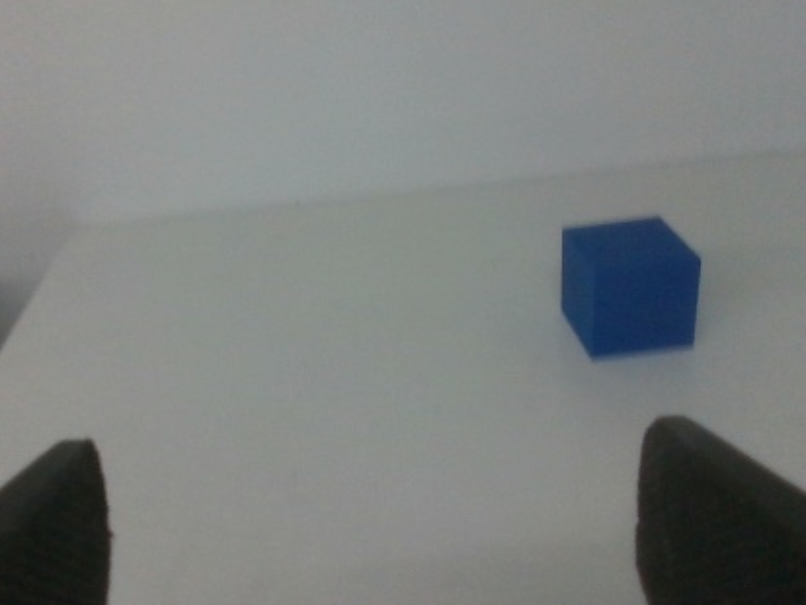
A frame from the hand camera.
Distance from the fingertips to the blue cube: 32.9 centimetres.
